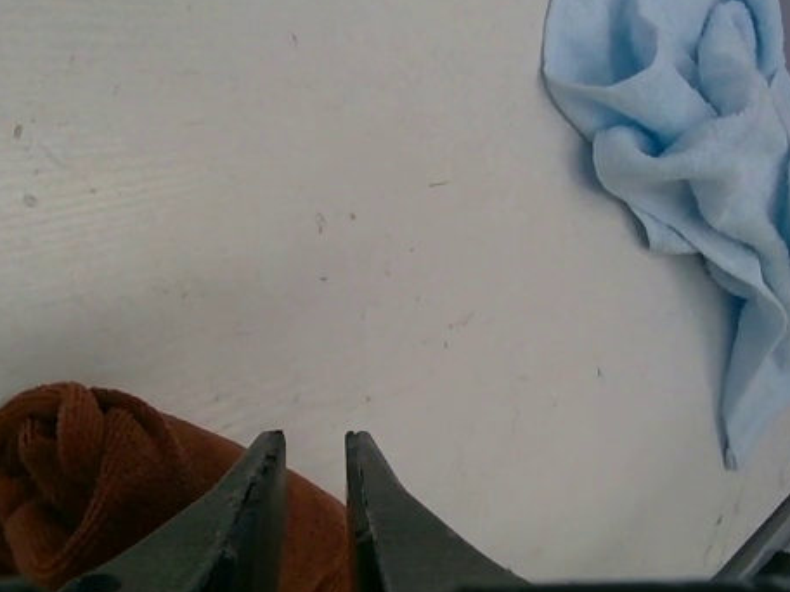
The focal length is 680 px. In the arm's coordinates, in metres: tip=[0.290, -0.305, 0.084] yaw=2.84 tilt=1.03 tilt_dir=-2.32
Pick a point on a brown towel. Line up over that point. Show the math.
Brown towel: at (84, 463)
Where the gripper would land: (179, 416)
Gap right in the picture ≈ -0.043 m
Gap up in the picture ≈ -0.005 m
Picture right, in the arm's axes = (cos(yaw), sin(yaw)) = (cos(2.84), sin(2.84)) = (-0.955, 0.297)
Picture up, in the arm's axes = (-sin(yaw), cos(yaw)) = (-0.297, -0.955)
Move = gap right × picture right + gap up × picture up = -0.043 × (-0.955, 0.297) + (-0.005) × (-0.297, -0.955) = (0.043, -0.008) m
New position = tip + move = (0.290, -0.305) + (0.043, -0.008) = (0.333, -0.313) m
Distance to move = √(0.043² + (-0.008)²) = 0.044 m
Lined up before the move (within 0.02 m)? 0.044 ≥ 0.02, so no
